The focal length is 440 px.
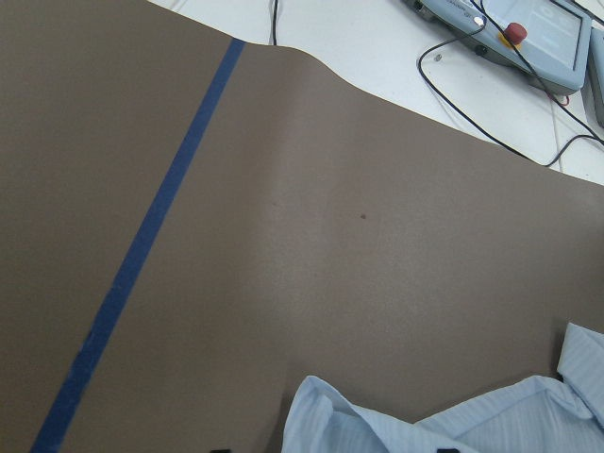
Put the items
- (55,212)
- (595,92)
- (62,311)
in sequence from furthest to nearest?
1. (595,92)
2. (55,212)
3. (62,311)

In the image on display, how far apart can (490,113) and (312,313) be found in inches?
17.53

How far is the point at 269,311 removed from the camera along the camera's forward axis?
0.240m

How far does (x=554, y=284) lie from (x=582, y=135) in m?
0.399

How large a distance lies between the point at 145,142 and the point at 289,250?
0.357ft

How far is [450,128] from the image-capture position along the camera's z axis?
1.188ft

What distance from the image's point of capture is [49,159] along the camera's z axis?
242mm

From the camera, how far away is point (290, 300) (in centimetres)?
24.7

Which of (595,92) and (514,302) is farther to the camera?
(595,92)

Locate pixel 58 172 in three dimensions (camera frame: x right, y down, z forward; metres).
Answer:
(-0.134, -0.031, 0.240)

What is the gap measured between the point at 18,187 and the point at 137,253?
71mm

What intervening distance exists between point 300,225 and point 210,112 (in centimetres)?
9.8

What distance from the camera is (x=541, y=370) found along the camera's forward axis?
0.278 meters

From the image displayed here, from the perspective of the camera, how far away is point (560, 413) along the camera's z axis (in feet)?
0.871

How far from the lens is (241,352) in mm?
225

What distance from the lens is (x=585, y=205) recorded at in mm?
370

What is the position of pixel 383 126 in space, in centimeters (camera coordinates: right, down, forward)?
(6.2, -7.9, 33.8)

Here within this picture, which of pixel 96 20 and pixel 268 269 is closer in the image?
pixel 268 269

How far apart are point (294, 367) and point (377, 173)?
15.2cm

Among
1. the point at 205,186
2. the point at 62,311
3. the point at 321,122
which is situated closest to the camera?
the point at 62,311

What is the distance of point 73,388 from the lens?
0.195 meters

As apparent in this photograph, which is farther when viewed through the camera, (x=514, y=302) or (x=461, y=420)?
(x=514, y=302)

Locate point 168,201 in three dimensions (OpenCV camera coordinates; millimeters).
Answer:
(-77, -16, 252)
